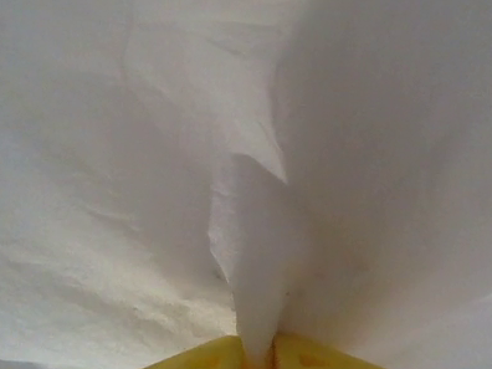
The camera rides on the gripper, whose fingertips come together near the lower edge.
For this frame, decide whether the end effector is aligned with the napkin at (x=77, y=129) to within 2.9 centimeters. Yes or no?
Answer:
no
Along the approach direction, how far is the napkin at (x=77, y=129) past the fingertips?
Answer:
2.6 inches
